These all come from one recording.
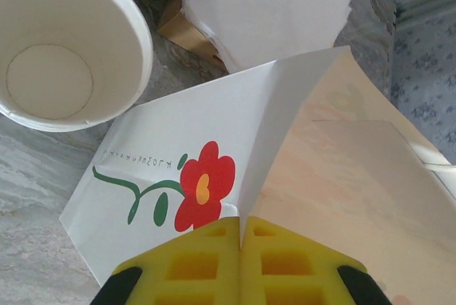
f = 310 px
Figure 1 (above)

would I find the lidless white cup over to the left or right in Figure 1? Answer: Left
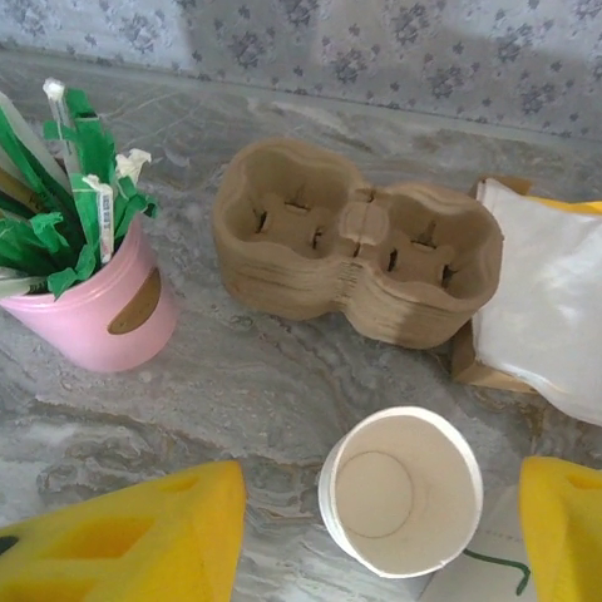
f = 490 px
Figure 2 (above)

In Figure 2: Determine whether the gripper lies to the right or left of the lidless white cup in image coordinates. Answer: Left
